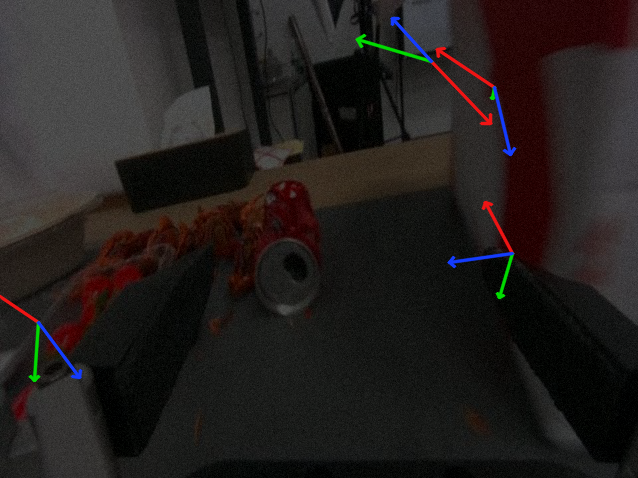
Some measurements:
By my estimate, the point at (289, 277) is 26.9 cm from the camera.
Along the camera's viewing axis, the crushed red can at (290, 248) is 25.7 cm out.
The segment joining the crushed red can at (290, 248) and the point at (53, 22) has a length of 68.3 cm.
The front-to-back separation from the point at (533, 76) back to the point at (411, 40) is 204.5 cm.
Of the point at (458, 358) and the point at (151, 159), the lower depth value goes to the point at (458, 358).
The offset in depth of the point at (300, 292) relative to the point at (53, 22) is -34.1 cm.
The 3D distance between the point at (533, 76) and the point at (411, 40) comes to 232.5 cm.
